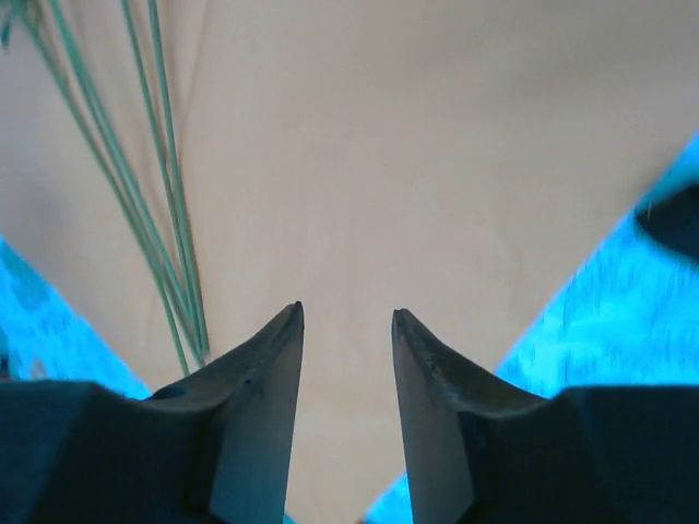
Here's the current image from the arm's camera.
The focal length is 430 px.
The distance between the camera and the spot at pixel (x=211, y=45) comes out to 28.1cm.
From the spot at pixel (x=354, y=213) to the spot at pixel (x=643, y=143) it is 15.3cm.
Relative to the camera, the spot at pixel (x=354, y=213) sits at a depth of 27.0cm.
The direct distance between the spot at pixel (x=211, y=45) and the spot at pixel (x=118, y=229) works out to 21.4cm.
